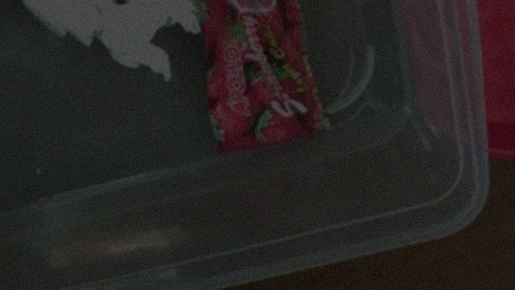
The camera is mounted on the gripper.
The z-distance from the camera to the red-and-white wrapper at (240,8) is 28 cm.
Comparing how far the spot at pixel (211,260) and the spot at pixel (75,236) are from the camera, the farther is the spot at pixel (75,236).
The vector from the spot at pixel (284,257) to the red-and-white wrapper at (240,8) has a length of 12 cm.
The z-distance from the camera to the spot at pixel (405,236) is 23 cm.
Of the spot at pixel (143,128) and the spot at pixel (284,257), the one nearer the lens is the spot at pixel (284,257).
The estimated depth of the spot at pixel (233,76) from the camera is 30 cm.
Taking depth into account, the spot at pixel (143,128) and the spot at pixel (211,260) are 10 cm apart.
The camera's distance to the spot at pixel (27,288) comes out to 26 cm.
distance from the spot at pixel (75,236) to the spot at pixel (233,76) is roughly 11 cm
